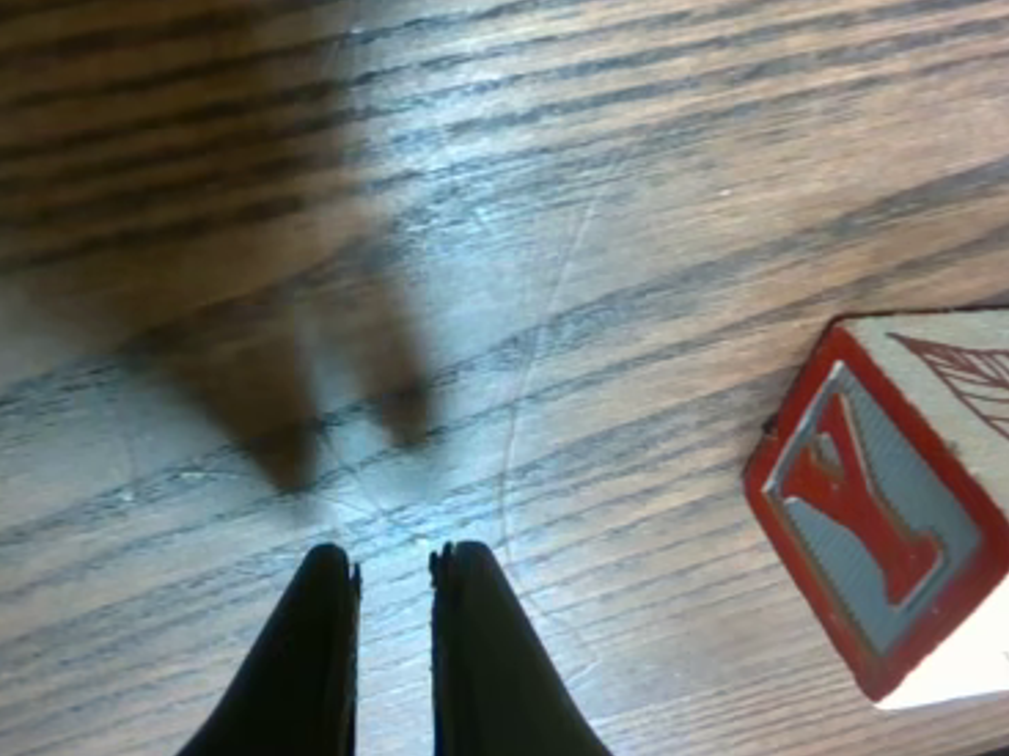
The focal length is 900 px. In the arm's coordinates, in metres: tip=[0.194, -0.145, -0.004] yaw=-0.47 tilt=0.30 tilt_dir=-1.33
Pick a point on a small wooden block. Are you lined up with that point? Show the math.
Small wooden block: pixel (1007, 515)
Going straight down, the gripper lands at: (360, 514)
Gap right in the image ≈ 0.053 m
Gap up in the image ≈ 0.021 m
Image right, in the arm's axes = (cos(yaw), sin(yaw)) = (cos(-0.47), sin(-0.47)) = (0.892, -0.453)
Image up, in the arm's axes = (-sin(yaw), cos(yaw)) = (0.453, 0.892)
Move = gap right * image right + gap up * image up = 0.053 * (0.892, -0.453) + 0.021 * (0.453, 0.892) = (0.057, -0.005) m
Goal = tip + move = (0.194, -0.145) + (0.057, -0.005) = (0.251, -0.150) m
Distance to move = sqrt(0.057^2 + (-0.005)^2) = 0.057 m
Lined up (within 0.02 m)? 0.057 >= 0.02, so no
